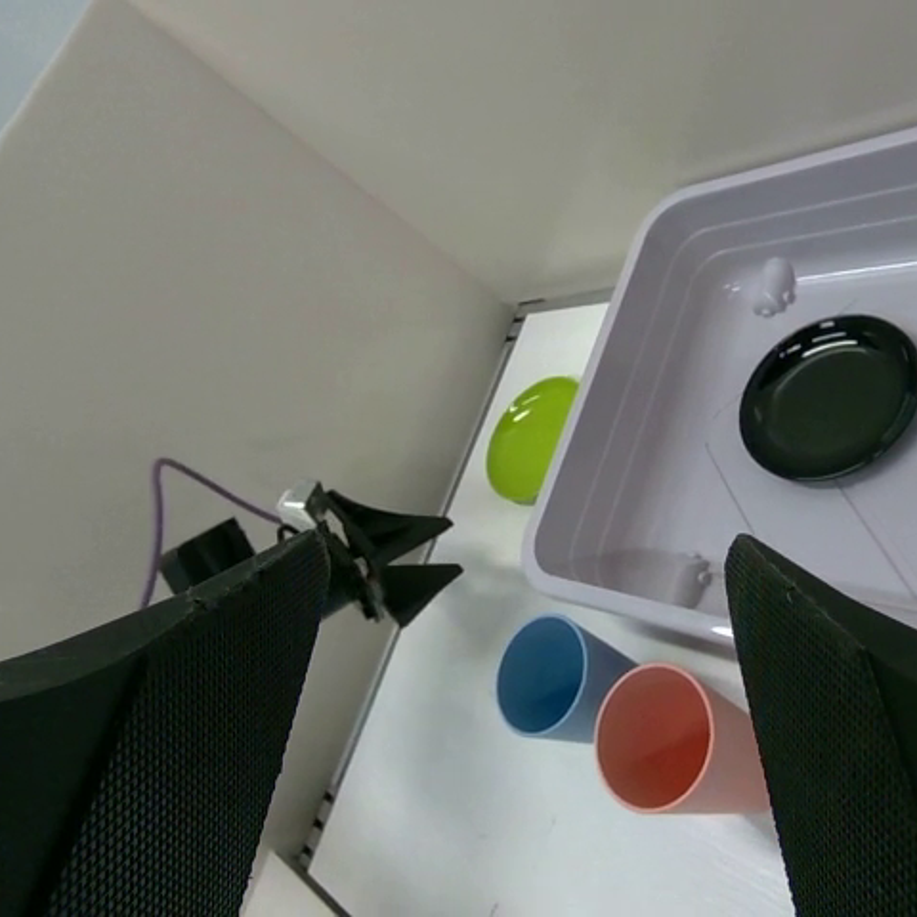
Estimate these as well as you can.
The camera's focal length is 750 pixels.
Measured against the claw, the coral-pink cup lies right.
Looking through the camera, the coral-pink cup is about 50.7 centimetres away.
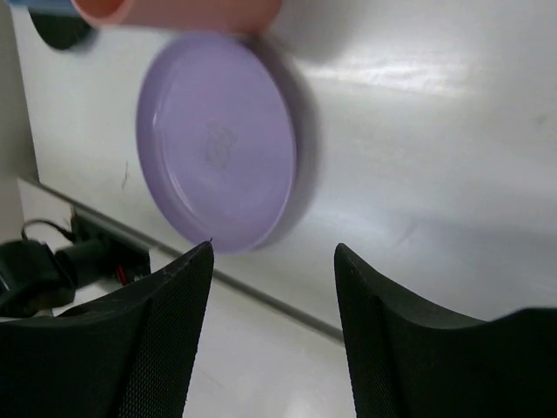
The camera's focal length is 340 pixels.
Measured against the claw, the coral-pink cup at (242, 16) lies left.
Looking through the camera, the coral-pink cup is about 23.8 centimetres away.
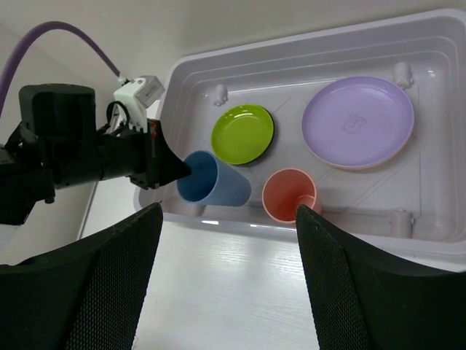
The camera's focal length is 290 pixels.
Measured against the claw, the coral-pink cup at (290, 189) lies right.
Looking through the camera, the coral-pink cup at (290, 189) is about 50.9 centimetres away.
